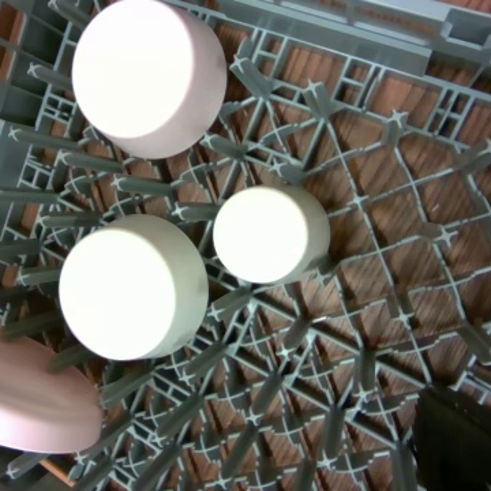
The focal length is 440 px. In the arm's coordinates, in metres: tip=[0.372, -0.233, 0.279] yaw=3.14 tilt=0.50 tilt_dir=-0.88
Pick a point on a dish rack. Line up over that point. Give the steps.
Dish rack: pixel (446, 116)
Going straight down, the gripper lands at: (316, 273)
Gap right in the image ≈ 0.089 m
Gap up in the image ≈ 0.116 m
Image right, in the arm's axes = (cos(yaw), sin(yaw)) = (cos(3.14), sin(3.14)) = (-1.000, 0.002)
Image up, in the arm's axes = (-sin(yaw), cos(yaw)) = (-0.002, -1.000)
Move = gap right × image right + gap up × image up = 0.089 × (-1.000, 0.002) + 0.116 × (-0.002, -1.000) = (-0.089, -0.116) m
Goal = tip + move = (0.372, -0.233) + (-0.089, -0.116) = (0.283, -0.349) m
Distance to move = √((-0.089)² + (-0.116)²) = 0.146 m
Lined up already (within 0.02 m)? 0.146 ≥ 0.02, so no
